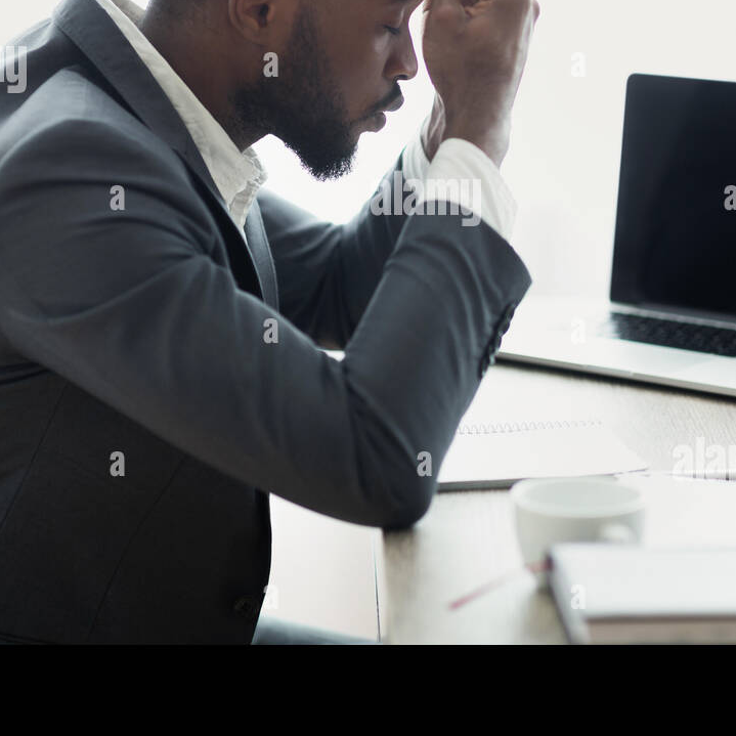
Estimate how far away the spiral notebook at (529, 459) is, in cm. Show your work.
Opposite edges: (437, 480), (645, 467)
Real size: about 17.3 cm
Size in pixels = sqrt((645 - 437)^2 + (480 - 467)^2) = 208 px
Focal length: about 1210 px
Distance from the camera = focal length * real size / size in pixels = 1210 * 17.3 / 208 = 100.6 cm
